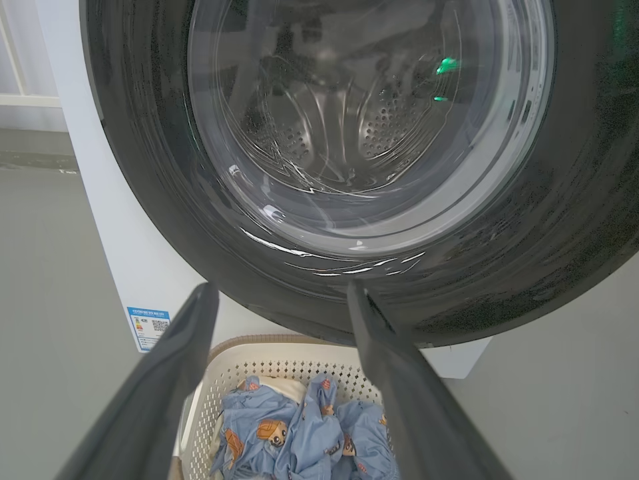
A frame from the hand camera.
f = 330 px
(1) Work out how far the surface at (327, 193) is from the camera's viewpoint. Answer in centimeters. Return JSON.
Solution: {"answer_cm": 42.5}
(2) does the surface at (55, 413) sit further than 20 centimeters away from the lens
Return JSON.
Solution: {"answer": true}
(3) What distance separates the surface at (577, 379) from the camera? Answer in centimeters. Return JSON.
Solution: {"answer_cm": 66.1}
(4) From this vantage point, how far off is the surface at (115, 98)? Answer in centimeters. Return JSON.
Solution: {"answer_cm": 29.3}
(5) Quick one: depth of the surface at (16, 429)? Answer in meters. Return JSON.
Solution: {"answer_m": 0.438}
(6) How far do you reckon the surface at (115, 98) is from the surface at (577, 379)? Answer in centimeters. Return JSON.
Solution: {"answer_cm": 87.4}
